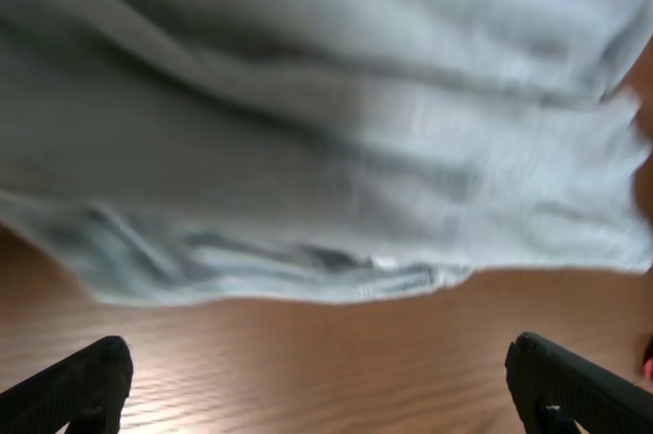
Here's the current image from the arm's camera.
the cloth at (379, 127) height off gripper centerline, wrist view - 0.029 m up
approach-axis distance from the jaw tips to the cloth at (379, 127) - 0.102 m
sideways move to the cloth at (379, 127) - 0.026 m to the right
